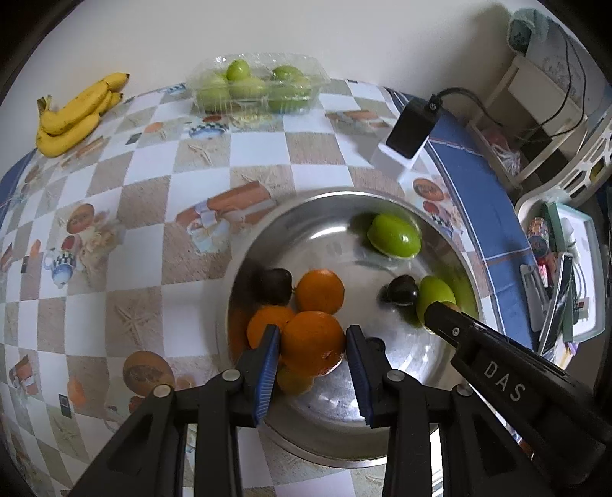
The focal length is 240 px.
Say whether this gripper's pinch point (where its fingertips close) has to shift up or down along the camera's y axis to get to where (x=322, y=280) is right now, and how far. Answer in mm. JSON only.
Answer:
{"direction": "up", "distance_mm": 27}

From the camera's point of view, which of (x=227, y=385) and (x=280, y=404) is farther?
(x=280, y=404)

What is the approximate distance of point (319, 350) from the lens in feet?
0.359

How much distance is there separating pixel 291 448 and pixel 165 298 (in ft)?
0.502

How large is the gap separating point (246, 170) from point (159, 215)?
0.334ft

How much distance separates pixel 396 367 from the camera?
188 millimetres

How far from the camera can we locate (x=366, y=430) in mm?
159

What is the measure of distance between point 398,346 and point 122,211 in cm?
31.0

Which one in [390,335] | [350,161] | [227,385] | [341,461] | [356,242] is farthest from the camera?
[350,161]

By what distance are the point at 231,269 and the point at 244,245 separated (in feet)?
0.068

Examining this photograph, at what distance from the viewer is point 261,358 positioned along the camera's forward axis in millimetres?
90

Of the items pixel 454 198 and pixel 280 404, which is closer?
pixel 280 404

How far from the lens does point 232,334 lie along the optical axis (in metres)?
0.147

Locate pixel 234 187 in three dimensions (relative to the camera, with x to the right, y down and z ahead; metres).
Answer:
(-0.076, -0.083, 0.218)

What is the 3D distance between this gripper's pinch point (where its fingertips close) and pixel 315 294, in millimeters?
41

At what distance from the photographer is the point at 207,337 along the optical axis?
0.170 m

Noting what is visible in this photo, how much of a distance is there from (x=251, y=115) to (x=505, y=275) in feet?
1.391

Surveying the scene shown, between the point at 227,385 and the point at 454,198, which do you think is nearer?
the point at 227,385

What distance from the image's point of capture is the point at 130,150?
0.212 m

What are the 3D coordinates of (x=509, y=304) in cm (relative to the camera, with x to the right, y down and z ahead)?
(28.0, 5.0, 24.0)

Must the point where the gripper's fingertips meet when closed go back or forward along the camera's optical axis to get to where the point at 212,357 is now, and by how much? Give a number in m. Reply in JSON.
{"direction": "forward", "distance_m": 0.034}

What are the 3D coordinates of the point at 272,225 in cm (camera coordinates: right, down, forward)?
(-2.9, -3.4, 17.9)

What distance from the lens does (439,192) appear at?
277 millimetres

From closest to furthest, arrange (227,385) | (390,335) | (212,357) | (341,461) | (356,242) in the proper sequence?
(227,385) < (341,461) < (212,357) < (390,335) < (356,242)

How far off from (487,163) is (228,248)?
0.523 m

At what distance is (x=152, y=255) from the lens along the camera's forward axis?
0.592ft

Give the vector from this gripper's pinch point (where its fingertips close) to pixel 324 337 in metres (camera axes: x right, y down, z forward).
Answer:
(0.007, -0.002, -0.018)
